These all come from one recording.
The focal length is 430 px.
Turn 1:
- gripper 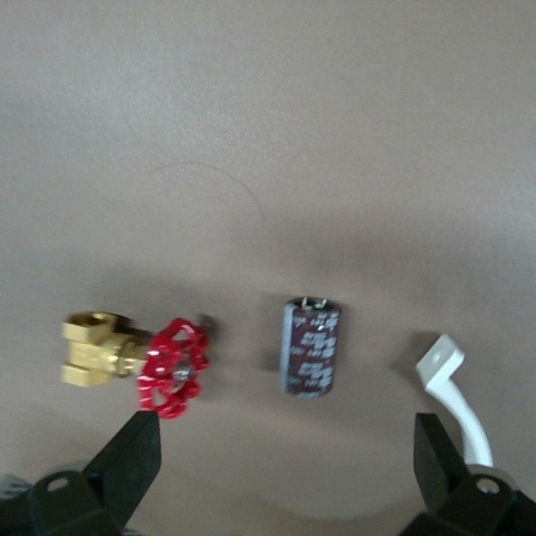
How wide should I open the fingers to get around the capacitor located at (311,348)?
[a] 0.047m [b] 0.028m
b

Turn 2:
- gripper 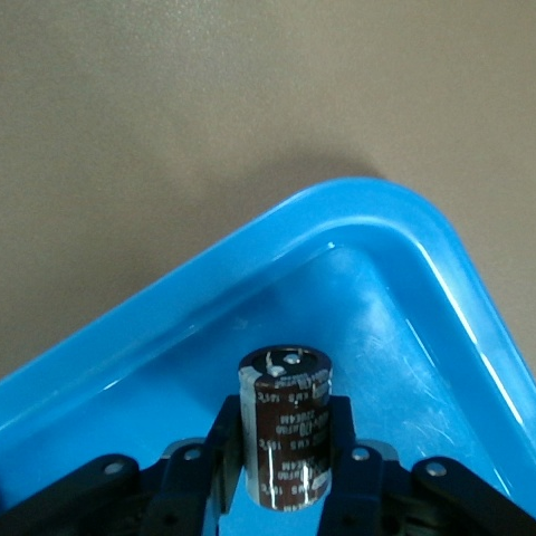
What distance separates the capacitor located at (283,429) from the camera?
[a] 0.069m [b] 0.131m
b

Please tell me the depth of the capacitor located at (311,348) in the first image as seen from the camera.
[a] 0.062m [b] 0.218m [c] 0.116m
b

